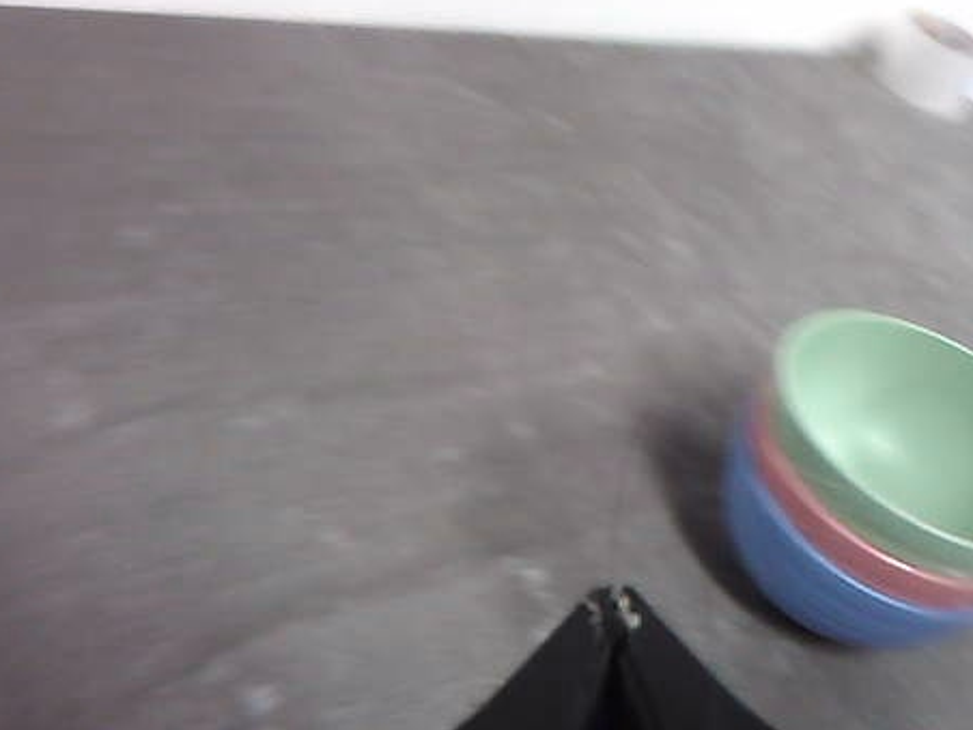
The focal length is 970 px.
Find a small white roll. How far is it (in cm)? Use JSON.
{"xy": [928, 61], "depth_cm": 100.7}
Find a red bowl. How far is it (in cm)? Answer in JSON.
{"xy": [894, 578], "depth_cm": 39.0}
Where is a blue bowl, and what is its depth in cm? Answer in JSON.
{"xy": [784, 563], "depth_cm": 42.1}
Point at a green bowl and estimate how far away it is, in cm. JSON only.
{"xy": [933, 453], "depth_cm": 50.3}
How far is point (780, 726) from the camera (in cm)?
43.2
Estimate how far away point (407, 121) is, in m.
0.68
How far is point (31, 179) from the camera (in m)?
0.51
